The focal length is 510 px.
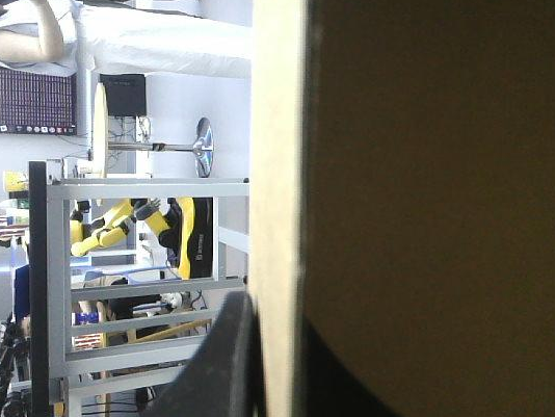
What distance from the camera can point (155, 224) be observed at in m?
3.123

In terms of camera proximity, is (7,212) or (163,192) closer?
(163,192)

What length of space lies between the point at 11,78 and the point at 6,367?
12.852ft

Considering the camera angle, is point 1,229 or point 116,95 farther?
point 116,95

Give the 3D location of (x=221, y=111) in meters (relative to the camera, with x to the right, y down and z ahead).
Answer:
(-0.329, -0.574, 3.017)

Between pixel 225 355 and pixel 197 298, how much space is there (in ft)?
10.166

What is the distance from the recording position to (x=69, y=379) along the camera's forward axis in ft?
4.646

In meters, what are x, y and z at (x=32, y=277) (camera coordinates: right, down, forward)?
(-0.682, 0.191, 1.422)

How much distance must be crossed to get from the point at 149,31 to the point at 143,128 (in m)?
2.692

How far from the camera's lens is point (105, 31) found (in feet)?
5.794

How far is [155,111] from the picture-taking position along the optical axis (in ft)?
14.418

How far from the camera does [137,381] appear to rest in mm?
1497

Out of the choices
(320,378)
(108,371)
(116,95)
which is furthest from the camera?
(116,95)

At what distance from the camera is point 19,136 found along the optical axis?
15.474ft

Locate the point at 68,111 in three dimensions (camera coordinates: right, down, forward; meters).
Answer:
(-2.042, -0.945, 4.937)

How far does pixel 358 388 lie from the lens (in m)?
0.078

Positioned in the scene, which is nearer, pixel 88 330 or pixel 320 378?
pixel 320 378

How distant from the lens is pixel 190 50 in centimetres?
188.5

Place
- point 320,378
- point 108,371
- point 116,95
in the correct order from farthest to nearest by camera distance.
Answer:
point 116,95, point 108,371, point 320,378

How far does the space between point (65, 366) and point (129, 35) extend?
1.117m

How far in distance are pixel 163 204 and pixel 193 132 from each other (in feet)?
1.826

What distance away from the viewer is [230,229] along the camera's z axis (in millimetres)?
2717

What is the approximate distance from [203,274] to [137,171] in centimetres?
194.6
